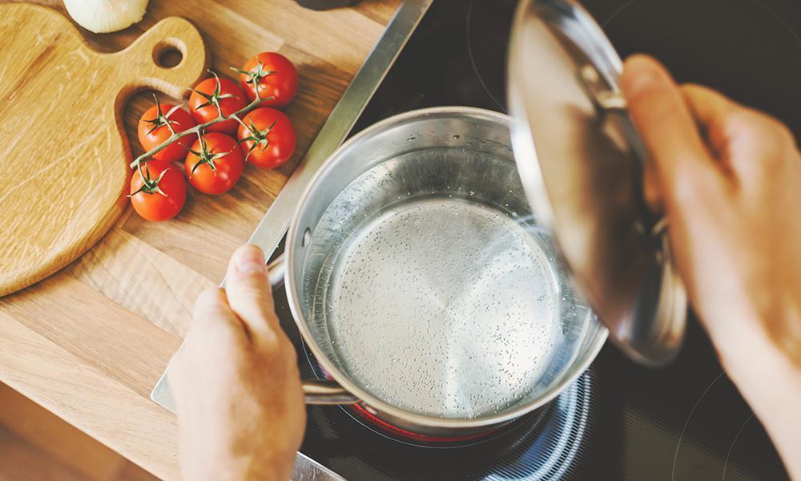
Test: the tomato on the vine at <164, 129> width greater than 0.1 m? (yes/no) No.
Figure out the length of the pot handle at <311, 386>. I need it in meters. About 0.085 m.
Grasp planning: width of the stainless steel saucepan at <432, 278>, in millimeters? About 179 mm.
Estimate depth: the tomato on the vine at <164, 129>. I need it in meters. About 0.578 m.
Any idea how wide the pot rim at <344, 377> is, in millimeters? About 168 mm.
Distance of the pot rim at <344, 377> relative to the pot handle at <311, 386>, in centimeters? About 2.4 cm.
